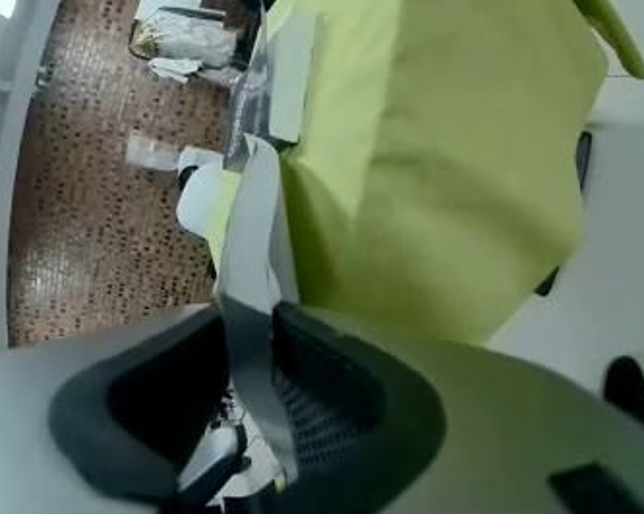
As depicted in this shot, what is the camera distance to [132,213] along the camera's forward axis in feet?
8.131

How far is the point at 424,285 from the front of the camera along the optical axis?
24.5 centimetres

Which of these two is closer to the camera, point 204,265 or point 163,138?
point 163,138

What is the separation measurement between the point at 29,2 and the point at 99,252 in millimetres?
2701

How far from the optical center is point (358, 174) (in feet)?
0.660

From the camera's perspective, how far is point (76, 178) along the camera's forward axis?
2101 mm

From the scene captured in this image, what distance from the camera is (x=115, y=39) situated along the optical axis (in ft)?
5.609

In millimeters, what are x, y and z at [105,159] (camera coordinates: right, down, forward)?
(-2022, -821, 2149)

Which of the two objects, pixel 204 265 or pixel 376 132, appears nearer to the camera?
pixel 376 132

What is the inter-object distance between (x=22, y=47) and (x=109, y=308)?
9.590ft

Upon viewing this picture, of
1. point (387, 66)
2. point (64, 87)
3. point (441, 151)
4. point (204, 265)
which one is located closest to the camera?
point (387, 66)

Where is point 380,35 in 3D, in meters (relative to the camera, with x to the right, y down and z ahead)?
(0.053, -0.162, 0.183)

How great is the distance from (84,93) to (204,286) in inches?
93.96

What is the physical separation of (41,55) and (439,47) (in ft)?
10.822

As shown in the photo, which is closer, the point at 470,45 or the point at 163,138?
the point at 470,45

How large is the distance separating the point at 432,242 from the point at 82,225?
3.199 m

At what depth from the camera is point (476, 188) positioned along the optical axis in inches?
9.28

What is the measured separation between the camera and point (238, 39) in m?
1.800

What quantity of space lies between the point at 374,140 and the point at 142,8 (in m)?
2.611

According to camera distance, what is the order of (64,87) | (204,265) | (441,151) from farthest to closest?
1. (204,265)
2. (64,87)
3. (441,151)

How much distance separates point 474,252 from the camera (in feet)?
0.845

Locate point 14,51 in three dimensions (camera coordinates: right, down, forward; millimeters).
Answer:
(-2806, -1717, 1273)

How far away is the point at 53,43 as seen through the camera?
145.5 centimetres
